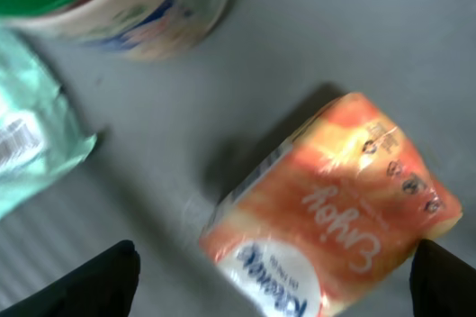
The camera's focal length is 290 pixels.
Suppose the left side of the image were blacked out. Would the green pack be hidden? yes
Which side edge, right or left, could the green pack reach with the shorter sideways trip? left
